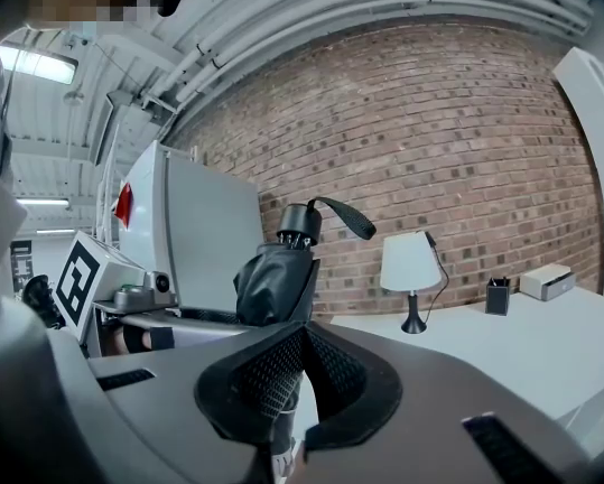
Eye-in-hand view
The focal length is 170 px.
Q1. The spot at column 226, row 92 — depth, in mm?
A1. Roughly 1076 millimetres from the viewpoint.

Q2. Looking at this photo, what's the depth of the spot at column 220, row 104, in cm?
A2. The camera is 110.8 centimetres from the spot at column 220, row 104.

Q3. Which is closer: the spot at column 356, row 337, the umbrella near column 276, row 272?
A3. The spot at column 356, row 337, by the look of it.

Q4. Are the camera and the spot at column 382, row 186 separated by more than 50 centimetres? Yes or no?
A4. Yes

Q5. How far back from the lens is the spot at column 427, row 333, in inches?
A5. 18.8 inches from the camera.

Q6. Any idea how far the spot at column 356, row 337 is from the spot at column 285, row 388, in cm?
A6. 5.3 centimetres or so.

